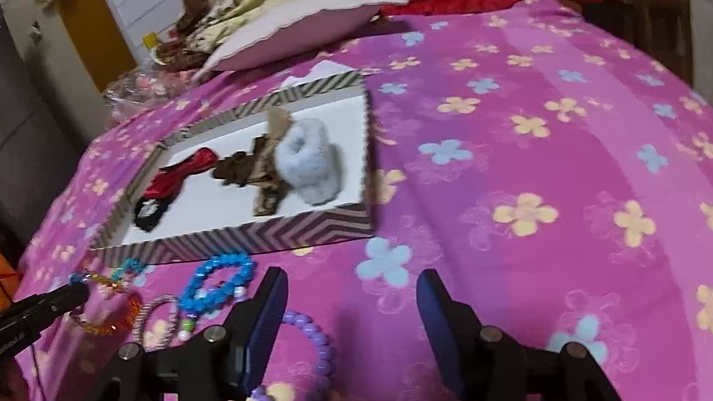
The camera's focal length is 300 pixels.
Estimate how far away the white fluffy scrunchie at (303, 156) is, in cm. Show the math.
Real span: about 4.4 cm
Edge pixels: (278, 172), (332, 154)
Span in the image = sqrt((332 - 278)^2 + (172 - 154)^2) = 57 px
Distance from the camera = focal length * real span / span in the image = 300 * 4.4 / 57 = 23.2 cm
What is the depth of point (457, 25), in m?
0.480
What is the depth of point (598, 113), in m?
0.228
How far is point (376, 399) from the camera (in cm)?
13.3
